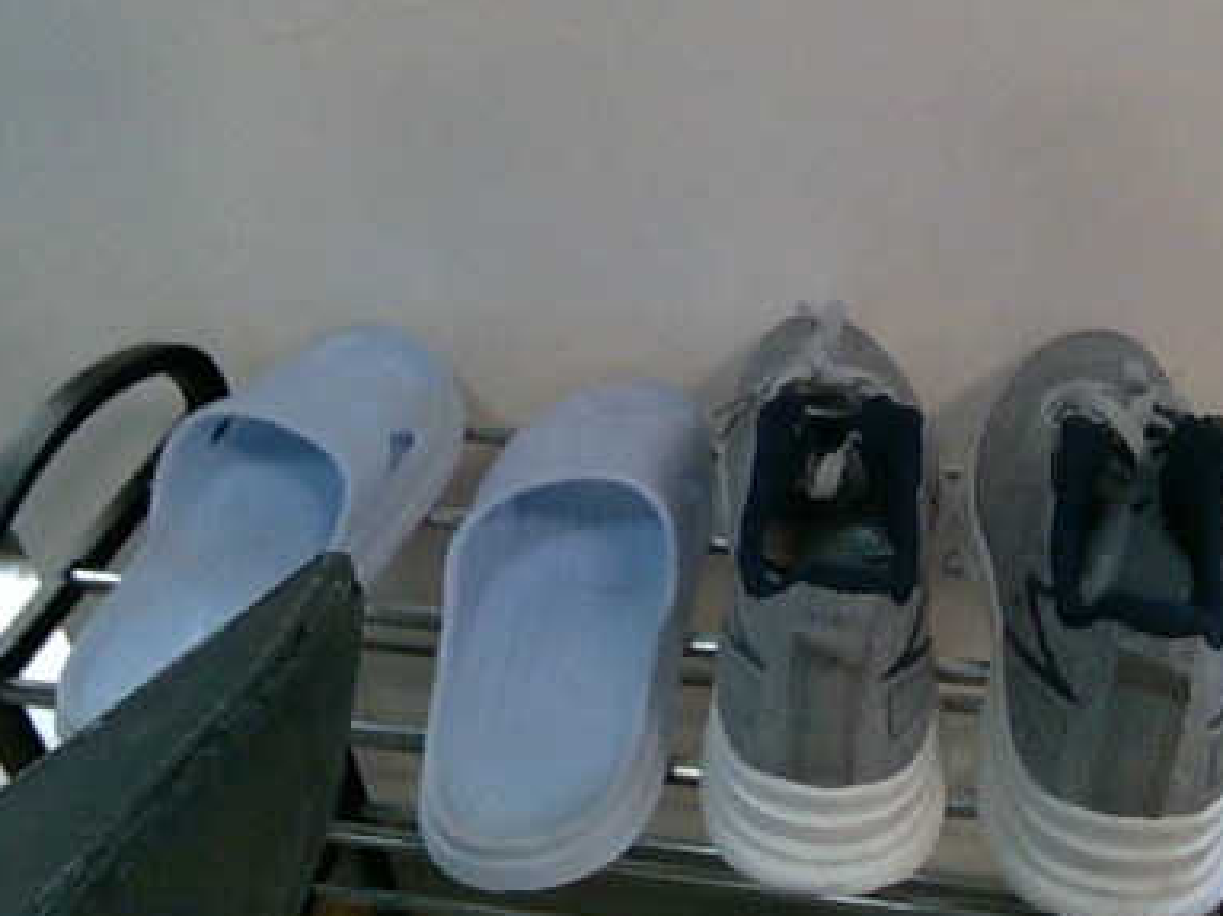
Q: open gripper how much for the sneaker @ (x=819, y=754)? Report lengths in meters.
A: Just about 0.065 meters.
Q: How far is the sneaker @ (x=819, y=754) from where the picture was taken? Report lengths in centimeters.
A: It's roughly 42.8 centimeters from the lens.
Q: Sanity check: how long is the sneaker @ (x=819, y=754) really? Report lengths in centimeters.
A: About 23.7 centimeters.
